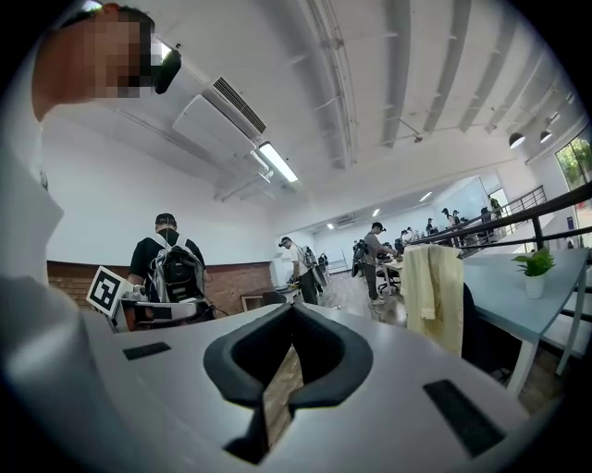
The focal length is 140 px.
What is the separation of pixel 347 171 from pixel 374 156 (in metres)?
0.90

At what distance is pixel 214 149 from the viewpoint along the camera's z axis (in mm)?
1596

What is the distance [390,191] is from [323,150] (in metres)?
2.00

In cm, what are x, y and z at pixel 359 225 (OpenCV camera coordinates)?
(290.2, -37.1, 586.8)

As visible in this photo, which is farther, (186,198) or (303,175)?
(303,175)

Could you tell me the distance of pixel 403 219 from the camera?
17.432 feet

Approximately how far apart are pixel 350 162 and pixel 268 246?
3.24 meters

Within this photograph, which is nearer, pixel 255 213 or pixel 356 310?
pixel 356 310

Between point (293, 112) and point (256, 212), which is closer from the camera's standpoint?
point (293, 112)

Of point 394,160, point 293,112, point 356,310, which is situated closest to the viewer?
point 293,112

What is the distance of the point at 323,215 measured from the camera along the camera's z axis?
12.330 feet

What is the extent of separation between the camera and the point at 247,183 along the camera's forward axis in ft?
8.11

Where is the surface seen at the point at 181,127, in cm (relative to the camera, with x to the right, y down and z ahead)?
(-131.1, -124.9, 113.9)

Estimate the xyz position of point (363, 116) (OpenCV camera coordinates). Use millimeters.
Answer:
(1422, -2413, 2205)

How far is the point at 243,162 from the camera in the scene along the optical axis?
2530mm

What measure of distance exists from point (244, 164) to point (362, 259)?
3020mm

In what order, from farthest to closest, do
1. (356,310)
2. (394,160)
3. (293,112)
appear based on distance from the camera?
1. (394,160)
2. (356,310)
3. (293,112)

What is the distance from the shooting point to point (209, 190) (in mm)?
2600

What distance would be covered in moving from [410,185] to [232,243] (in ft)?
14.90

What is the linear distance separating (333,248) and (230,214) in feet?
15.26

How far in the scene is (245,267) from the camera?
309.7 centimetres

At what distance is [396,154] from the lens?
3079 mm

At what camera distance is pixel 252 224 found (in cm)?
358.8
